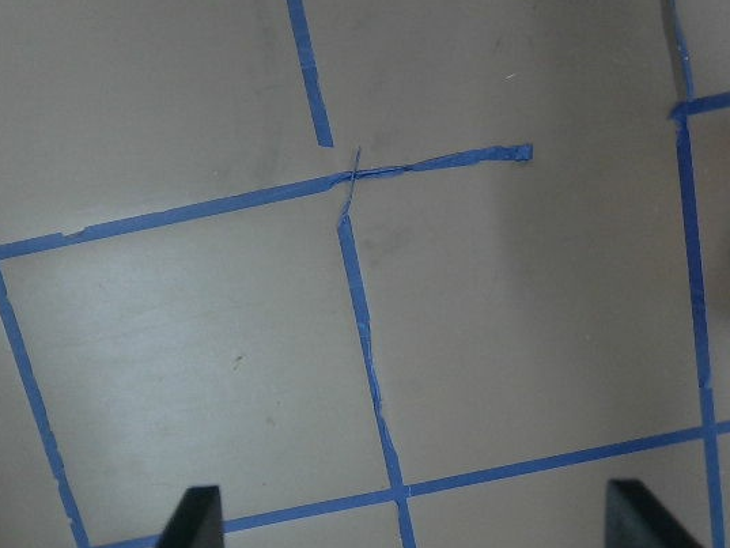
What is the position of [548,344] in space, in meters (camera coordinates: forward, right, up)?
(0.454, 0.132, -0.051)

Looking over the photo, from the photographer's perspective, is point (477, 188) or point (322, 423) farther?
point (322, 423)

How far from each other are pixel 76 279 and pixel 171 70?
15.7 centimetres

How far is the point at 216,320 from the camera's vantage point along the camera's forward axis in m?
0.44

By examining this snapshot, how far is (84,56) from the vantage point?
1.329 feet

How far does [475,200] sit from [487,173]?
0.065 feet

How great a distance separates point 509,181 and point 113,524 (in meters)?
0.39

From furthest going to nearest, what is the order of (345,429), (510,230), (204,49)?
(345,429), (510,230), (204,49)

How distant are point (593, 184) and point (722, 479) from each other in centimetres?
25.2

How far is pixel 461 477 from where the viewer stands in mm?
475

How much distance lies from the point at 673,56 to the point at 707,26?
0.03 metres

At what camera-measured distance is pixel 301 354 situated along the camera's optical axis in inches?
17.76

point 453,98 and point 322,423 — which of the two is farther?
point 322,423

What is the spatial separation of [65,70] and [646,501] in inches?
16.30

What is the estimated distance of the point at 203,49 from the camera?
406mm

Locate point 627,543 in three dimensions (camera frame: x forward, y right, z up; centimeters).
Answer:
(13.4, 5.5, -5.7)

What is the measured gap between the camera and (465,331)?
1.477ft

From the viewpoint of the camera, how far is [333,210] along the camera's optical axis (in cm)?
43.0

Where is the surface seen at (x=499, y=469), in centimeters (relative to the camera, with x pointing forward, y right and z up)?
(47.4, 10.1, -14.7)

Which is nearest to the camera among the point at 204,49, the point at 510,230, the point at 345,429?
the point at 204,49

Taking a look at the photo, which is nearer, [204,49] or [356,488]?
[204,49]

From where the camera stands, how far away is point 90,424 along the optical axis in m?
0.46

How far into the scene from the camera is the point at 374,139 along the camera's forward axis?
42.1 cm
